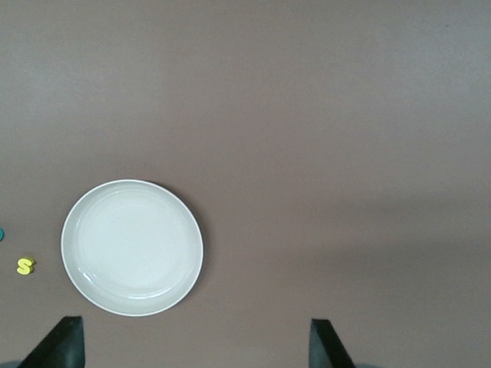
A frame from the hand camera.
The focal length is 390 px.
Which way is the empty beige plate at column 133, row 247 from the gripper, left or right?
Left.
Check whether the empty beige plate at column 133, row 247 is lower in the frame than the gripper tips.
No.
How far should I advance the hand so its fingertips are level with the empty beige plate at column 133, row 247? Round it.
Around 15 in.
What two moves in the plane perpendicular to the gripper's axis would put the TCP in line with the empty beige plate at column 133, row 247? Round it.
5 in to the left, 3 in down.
